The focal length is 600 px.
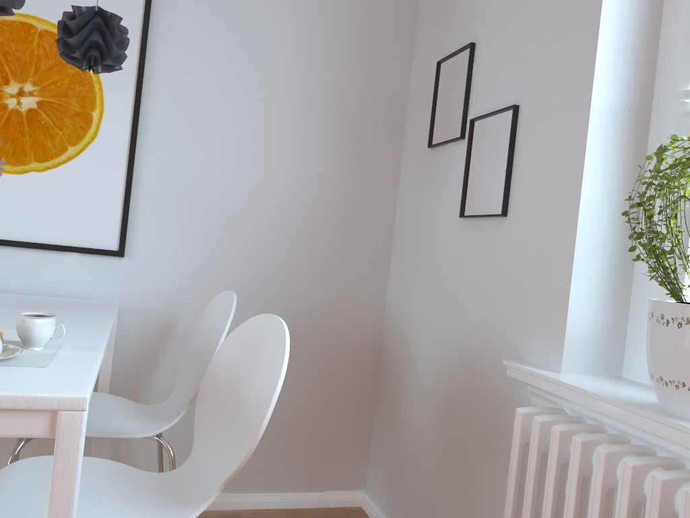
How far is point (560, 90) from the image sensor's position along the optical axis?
5.09ft

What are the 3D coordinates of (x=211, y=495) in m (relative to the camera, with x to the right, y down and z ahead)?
(-0.25, 0.52, 1.28)

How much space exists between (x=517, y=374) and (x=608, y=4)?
0.93 meters

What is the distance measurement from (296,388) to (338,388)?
0.18m

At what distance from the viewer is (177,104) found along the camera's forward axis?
87.1 inches

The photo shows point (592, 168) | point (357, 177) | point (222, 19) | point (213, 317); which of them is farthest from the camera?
point (357, 177)

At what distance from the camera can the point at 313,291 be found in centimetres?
239

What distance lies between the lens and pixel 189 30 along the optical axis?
221 cm

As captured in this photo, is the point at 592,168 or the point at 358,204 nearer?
the point at 592,168

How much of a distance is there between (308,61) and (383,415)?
4.71 ft

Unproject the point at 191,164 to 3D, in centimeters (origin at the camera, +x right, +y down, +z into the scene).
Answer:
(-51, -33, 223)

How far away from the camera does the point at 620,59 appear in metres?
1.46

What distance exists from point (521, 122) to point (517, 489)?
98 centimetres

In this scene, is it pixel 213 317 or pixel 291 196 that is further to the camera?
pixel 291 196

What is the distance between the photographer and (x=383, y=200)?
247 centimetres

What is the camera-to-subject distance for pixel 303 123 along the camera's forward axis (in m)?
2.36

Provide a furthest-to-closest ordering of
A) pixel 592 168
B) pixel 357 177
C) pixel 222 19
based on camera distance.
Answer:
pixel 357 177 → pixel 222 19 → pixel 592 168

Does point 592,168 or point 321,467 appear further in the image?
point 321,467

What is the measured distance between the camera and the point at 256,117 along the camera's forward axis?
2299 millimetres

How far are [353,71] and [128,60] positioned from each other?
86cm

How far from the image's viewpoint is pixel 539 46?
5.44 ft

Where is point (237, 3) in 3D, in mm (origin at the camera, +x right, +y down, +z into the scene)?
(-340, -942, 2264)

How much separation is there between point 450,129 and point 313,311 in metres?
0.88
